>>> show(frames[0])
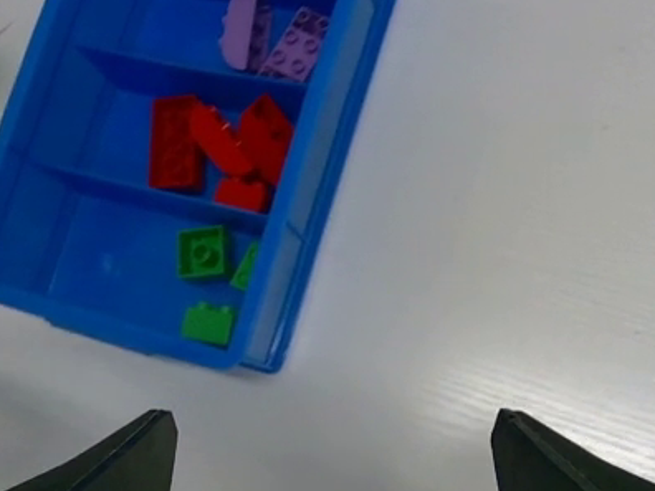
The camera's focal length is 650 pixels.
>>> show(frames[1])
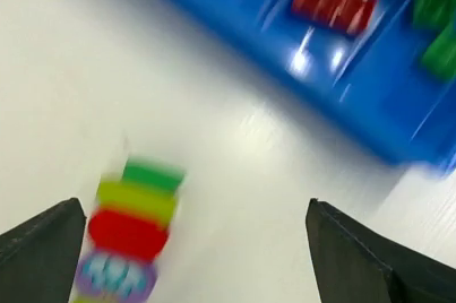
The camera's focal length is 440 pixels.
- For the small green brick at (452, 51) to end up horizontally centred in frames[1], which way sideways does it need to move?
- left
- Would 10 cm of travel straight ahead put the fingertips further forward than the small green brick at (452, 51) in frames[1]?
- no
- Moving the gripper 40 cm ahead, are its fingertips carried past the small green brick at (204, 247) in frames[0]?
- yes
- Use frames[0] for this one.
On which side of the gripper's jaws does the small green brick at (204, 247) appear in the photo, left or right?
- left
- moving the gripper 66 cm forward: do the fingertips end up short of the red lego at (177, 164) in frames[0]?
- no
